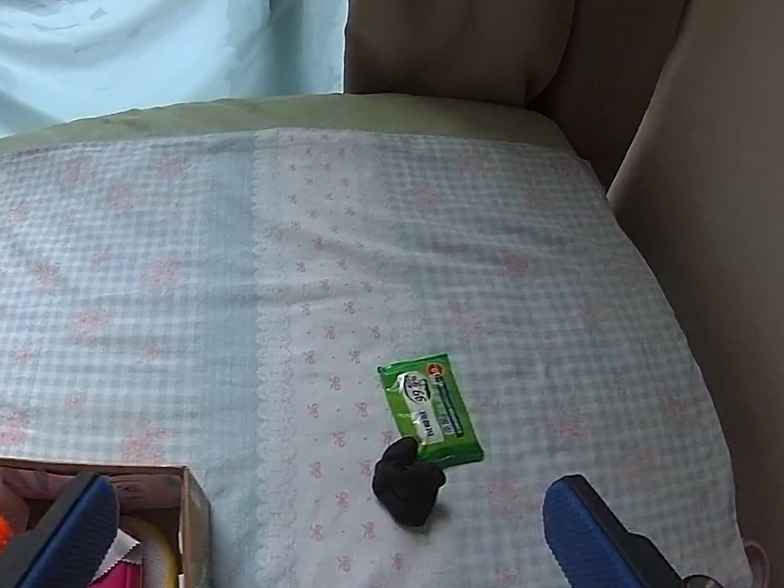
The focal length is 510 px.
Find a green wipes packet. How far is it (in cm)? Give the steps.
Pixel: (424, 399)
Edges: (398, 425), (463, 401)
Apparent span = sqrt((463 - 398)**2 + (425 - 401)**2) = 69 px
True span ~ 7.1 cm
Distance = focal length * true span / apparent span = 510 * 7.1 / 69 = 52.5 cm
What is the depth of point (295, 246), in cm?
61.8
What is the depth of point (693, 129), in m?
0.64
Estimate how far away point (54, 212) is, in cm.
65.3
